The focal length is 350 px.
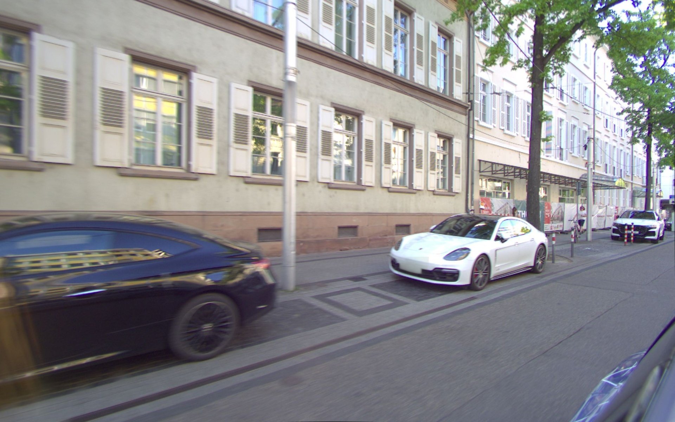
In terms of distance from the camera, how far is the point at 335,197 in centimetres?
1134

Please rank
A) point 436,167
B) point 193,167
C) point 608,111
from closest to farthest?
point 193,167 < point 436,167 < point 608,111

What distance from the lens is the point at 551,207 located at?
2115 centimetres

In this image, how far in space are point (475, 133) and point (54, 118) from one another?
15830mm

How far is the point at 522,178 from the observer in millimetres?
20258

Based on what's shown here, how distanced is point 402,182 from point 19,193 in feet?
38.5

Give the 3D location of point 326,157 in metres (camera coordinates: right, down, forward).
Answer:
(-0.22, -1.51, 11.04)

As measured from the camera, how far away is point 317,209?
35.8 ft

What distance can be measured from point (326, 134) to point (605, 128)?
1267 inches

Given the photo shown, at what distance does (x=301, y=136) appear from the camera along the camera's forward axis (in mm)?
10426

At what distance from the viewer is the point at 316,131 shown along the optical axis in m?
10.9

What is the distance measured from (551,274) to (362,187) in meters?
6.02

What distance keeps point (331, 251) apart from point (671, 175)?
2984 inches

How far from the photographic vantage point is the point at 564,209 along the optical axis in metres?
22.7

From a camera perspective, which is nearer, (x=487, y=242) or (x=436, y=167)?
(x=487, y=242)

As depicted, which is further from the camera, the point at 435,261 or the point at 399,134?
the point at 399,134

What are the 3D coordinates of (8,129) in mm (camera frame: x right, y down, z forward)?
(-6181, -1414, 6644)

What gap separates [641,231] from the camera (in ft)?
60.2

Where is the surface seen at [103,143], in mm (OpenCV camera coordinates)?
(-4775, -1274, 7264)

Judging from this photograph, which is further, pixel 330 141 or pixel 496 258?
pixel 330 141

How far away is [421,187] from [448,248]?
7.52 meters

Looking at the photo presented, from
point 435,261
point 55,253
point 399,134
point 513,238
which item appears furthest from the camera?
point 399,134

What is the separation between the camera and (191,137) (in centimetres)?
841
